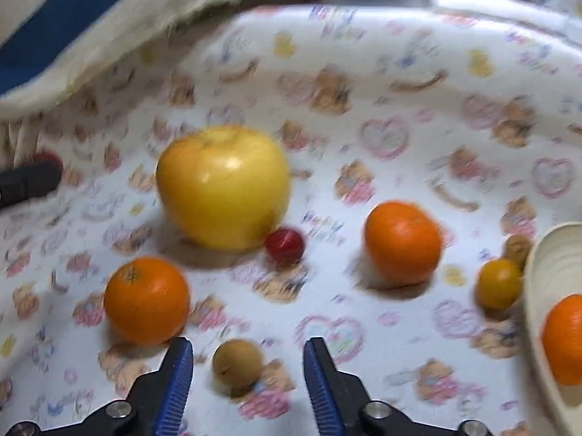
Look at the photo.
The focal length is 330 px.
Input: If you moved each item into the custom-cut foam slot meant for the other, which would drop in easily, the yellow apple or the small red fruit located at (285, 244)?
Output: The small red fruit
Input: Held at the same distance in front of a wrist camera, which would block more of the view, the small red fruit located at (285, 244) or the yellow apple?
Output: The yellow apple
